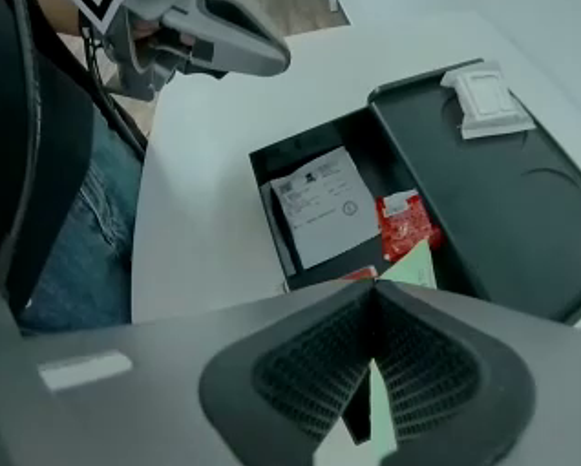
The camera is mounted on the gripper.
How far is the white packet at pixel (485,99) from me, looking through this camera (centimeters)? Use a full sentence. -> The camera is separated from the white packet at pixel (485,99) by 17.2 centimeters.
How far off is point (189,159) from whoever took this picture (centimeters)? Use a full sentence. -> Point (189,159) lies at roughly 34.8 centimeters from the camera.
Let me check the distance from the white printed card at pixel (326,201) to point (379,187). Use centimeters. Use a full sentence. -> A string stretched from the white printed card at pixel (326,201) to point (379,187) would measure 5.4 centimeters.
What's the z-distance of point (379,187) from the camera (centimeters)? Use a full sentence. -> The depth of point (379,187) is 25.8 centimeters.
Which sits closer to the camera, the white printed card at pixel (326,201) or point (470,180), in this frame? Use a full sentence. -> Of the white printed card at pixel (326,201) and point (470,180), the shallower in depth is point (470,180).
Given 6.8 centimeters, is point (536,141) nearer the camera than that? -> No
